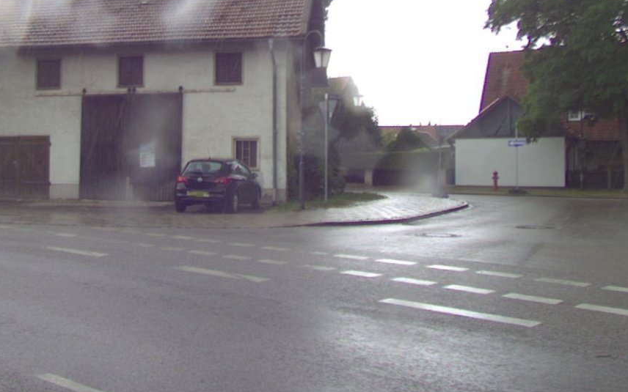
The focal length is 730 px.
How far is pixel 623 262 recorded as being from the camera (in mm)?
10831

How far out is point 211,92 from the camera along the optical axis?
23.7 meters

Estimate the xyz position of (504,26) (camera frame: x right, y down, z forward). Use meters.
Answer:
(8.89, -7.93, 36.91)

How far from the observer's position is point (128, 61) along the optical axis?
24070 mm

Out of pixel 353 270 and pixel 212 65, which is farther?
pixel 212 65

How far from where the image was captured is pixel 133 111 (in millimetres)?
23987

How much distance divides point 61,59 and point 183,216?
9096mm

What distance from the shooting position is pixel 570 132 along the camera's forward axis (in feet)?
154

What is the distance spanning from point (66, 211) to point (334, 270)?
1273cm

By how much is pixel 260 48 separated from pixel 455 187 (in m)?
23.3

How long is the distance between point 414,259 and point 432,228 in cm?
555

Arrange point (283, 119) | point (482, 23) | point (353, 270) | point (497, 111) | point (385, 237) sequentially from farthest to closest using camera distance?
point (497, 111), point (482, 23), point (283, 119), point (385, 237), point (353, 270)

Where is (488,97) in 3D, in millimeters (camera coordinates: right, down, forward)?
(11478, -6603, 52179)

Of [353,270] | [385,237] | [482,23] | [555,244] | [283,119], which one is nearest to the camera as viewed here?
[353,270]

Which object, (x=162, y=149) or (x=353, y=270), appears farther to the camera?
(x=162, y=149)

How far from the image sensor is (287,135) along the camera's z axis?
24020 millimetres

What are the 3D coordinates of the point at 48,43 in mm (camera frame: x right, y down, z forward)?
(-9022, -5053, 23601)

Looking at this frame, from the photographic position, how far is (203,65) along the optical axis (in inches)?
937

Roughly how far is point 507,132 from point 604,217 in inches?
910

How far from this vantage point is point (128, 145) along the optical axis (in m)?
24.0

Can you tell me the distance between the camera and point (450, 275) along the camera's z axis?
31.1ft

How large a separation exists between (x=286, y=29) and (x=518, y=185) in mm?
23495

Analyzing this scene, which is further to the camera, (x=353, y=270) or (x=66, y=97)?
(x=66, y=97)
